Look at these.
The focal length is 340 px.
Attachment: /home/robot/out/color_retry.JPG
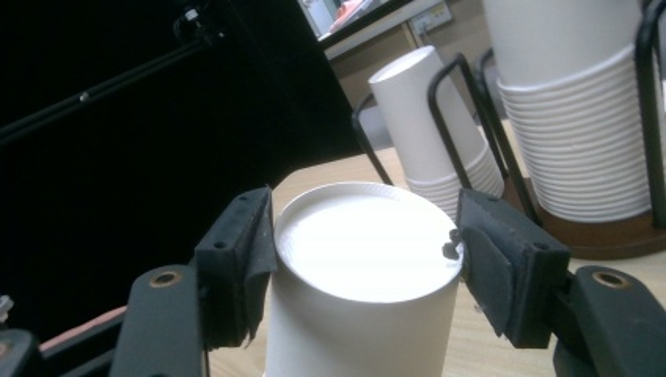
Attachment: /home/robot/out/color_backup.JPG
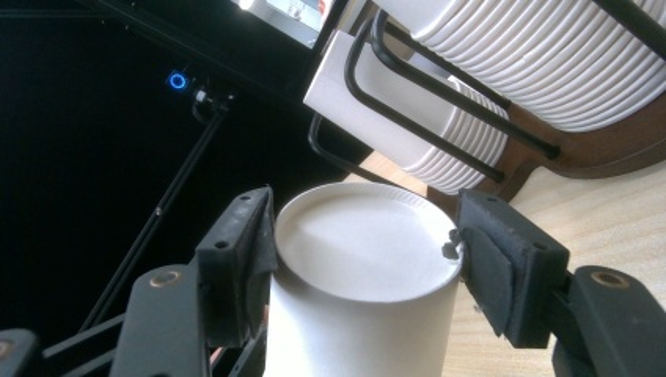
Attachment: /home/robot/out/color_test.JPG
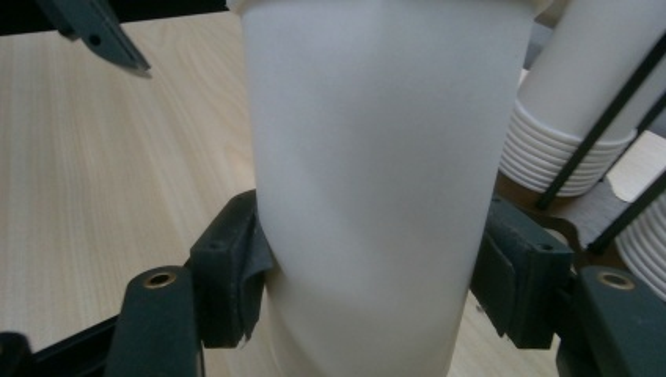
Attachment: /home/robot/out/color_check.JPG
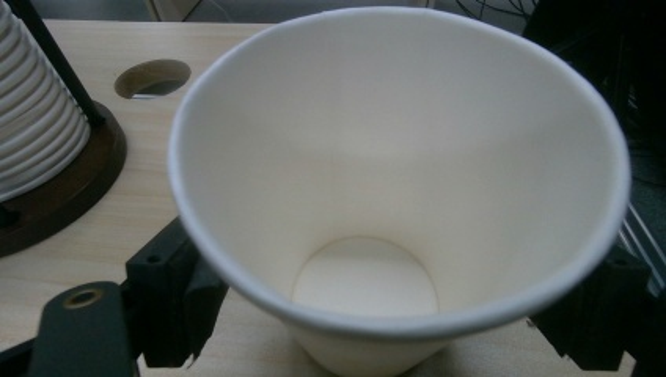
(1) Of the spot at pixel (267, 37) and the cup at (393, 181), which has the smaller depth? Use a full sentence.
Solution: Looking at the spot at pixel (267, 37) and the cup at (393, 181), what sits nearer the lens is the spot at pixel (267, 37).
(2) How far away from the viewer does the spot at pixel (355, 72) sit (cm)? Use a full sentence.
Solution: The camera is separated from the spot at pixel (355, 72) by 7.9 centimeters.
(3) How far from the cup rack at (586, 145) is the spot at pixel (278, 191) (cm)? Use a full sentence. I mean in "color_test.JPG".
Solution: Between the spot at pixel (278, 191) and the cup rack at (586, 145), the distance is 18.7 centimeters.
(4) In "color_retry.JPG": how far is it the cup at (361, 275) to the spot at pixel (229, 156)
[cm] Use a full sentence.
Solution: The cup at (361, 275) and the spot at pixel (229, 156) sit about 137.4 centimeters from each other.
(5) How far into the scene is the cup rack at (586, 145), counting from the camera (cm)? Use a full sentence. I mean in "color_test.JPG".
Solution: The cup rack at (586, 145) lies at roughly 18.1 centimeters from the camera.
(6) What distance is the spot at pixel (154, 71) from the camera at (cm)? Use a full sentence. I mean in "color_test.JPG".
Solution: From where the picture was taken, the spot at pixel (154, 71) is about 31.4 centimeters away.
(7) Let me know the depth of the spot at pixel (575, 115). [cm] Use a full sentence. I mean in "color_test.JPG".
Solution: The estimated depth of the spot at pixel (575, 115) from the camera is 18.8 centimeters.
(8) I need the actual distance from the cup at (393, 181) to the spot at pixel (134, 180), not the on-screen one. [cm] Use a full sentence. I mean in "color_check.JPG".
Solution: The real-world distance between the cup at (393, 181) and the spot at pixel (134, 180) is approximately 13.5 centimeters.
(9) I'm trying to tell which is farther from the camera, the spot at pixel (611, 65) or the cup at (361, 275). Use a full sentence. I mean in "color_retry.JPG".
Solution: Of the spot at pixel (611, 65) and the cup at (361, 275), the one with the larger depth is the spot at pixel (611, 65).
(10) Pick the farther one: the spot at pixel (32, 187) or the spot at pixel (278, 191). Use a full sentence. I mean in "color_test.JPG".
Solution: Comparing how far the spot at pixel (32, 187) and the spot at pixel (278, 191) are from the camera, the farther is the spot at pixel (32, 187).
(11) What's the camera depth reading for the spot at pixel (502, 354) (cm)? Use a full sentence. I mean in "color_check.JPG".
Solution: The camera's distance to the spot at pixel (502, 354) comes out to 11.3 centimeters.
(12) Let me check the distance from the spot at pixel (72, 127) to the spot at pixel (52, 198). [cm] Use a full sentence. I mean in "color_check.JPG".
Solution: In the real scene, the spot at pixel (72, 127) and the spot at pixel (52, 198) are separated by 3.6 centimeters, point to point.
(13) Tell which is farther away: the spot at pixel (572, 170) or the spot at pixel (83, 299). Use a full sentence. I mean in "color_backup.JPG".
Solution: Comparing the spot at pixel (83, 299) and the spot at pixel (572, 170), the more distant object is the spot at pixel (83, 299).
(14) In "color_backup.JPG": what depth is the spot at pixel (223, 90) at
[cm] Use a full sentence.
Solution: The z-distance from the camera to the spot at pixel (223, 90) is 140.9 centimeters.
